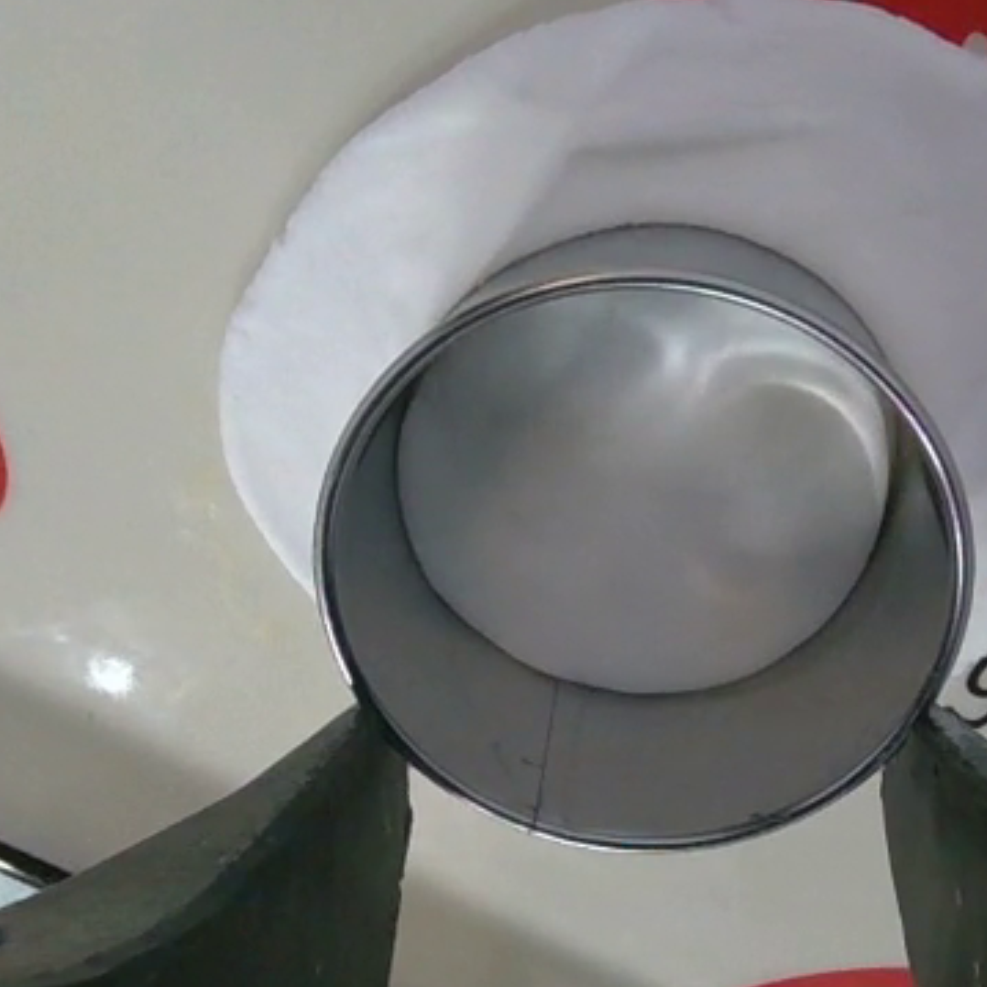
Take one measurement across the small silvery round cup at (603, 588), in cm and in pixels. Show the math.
Real size ~ 7.1 cm
Opposite edges: (405, 753), (882, 359)
Size in pixels = sqrt((882 - 405)**2 + (753 - 359)**2) = 619 px
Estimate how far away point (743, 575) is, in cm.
15.8
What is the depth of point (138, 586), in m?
0.169
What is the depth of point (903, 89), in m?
0.134
